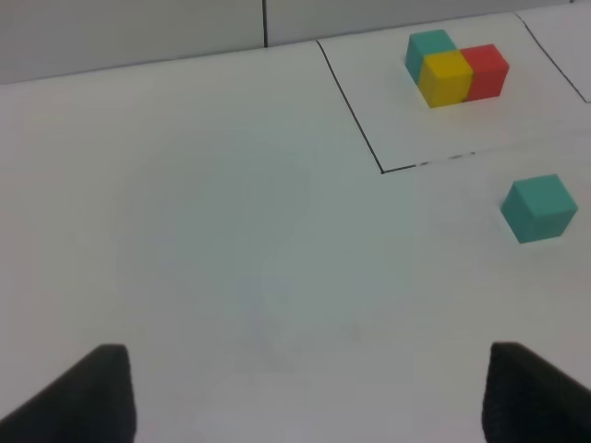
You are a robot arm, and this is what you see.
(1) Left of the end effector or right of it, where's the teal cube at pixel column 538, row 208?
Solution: right
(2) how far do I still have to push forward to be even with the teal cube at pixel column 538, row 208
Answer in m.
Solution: 0.329
